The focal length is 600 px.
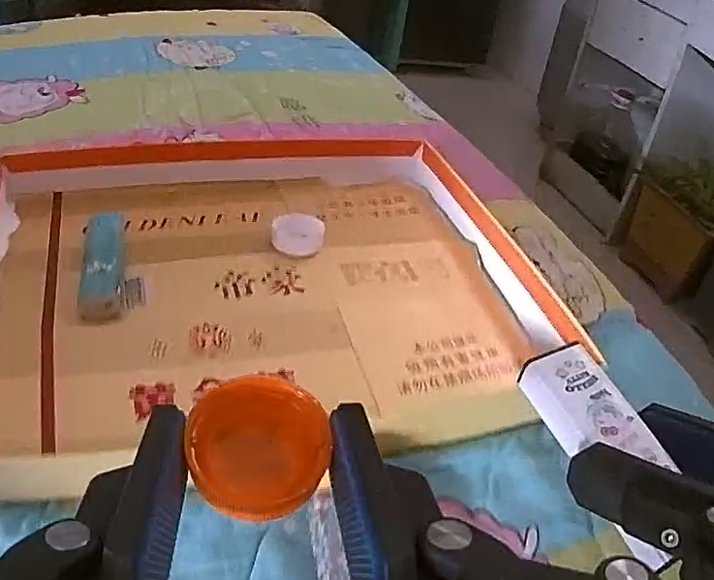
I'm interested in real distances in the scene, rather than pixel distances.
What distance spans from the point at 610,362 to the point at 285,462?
0.273 m

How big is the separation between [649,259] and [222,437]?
1.459m

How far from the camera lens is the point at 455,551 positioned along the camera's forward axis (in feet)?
0.260

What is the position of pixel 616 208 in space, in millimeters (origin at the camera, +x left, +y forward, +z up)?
(-692, 1459, 204)

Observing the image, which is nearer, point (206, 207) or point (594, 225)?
point (206, 207)

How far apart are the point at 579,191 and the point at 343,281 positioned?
1423 mm

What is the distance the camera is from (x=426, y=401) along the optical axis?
286mm

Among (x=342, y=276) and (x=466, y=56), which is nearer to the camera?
(x=342, y=276)

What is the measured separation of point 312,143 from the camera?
0.402 meters

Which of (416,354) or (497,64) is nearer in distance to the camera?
(416,354)

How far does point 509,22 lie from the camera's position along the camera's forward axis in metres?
2.300

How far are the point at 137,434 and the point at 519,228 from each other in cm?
30.9

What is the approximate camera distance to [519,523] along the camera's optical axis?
0.243 meters

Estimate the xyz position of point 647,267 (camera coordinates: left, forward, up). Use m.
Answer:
(-0.734, 1.368, 0.048)

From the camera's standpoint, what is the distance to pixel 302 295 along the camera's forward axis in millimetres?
317

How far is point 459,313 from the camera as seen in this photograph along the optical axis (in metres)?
0.337

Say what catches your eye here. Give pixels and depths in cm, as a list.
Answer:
- orange lid (259, 446): 12.3 cm

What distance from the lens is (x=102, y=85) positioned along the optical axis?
0.495 m
